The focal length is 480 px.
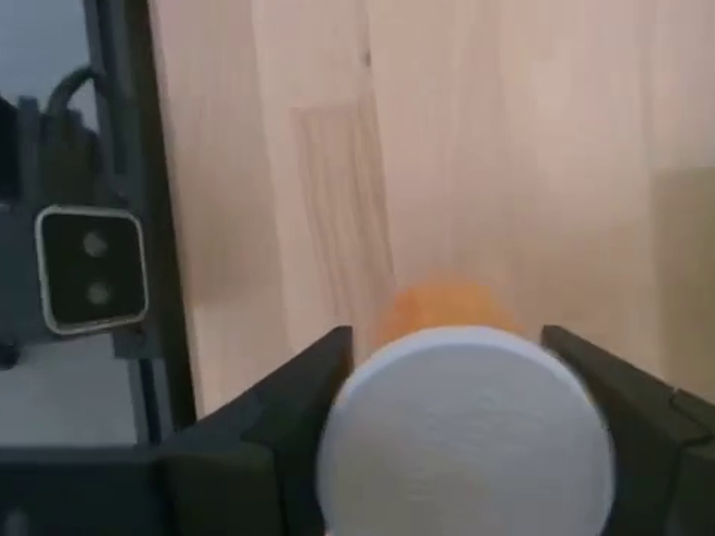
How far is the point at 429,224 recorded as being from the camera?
0.181 m

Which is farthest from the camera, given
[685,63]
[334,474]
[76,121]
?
[76,121]

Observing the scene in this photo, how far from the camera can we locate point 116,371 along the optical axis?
0.722 feet

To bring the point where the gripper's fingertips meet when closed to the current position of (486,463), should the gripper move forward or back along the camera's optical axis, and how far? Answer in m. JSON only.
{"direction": "back", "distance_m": 0.030}

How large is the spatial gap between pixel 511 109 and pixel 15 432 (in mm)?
266

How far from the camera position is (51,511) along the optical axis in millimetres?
40

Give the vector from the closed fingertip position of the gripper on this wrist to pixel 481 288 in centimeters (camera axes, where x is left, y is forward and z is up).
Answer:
(-2.5, 6.3, 1.1)

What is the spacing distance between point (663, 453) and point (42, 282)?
17.9 cm

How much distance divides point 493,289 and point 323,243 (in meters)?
0.068

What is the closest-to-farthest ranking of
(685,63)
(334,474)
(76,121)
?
(334,474) < (685,63) < (76,121)

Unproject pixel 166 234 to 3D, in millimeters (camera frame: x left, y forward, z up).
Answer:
(80, 211, 14)

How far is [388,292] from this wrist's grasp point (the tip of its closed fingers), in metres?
0.080

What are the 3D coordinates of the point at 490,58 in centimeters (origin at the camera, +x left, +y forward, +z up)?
(-4.8, 17.0, 7.5)

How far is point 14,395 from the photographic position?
24.1cm

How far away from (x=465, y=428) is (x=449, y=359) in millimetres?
12

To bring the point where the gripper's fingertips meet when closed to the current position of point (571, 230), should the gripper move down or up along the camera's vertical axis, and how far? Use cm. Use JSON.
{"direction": "up", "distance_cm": 3.2}

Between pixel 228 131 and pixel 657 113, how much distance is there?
0.526 ft

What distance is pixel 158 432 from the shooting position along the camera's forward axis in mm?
213

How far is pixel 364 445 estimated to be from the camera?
82 mm

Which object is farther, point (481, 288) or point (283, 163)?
point (283, 163)

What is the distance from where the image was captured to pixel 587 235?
0.165m

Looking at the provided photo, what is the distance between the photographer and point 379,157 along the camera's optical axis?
184 mm

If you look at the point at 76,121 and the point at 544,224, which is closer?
the point at 544,224

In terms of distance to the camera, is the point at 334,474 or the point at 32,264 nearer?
the point at 334,474

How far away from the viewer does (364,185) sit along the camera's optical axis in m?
0.187

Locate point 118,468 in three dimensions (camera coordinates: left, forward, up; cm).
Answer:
(1.8, 3.8, -1.5)

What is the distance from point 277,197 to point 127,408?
0.380ft
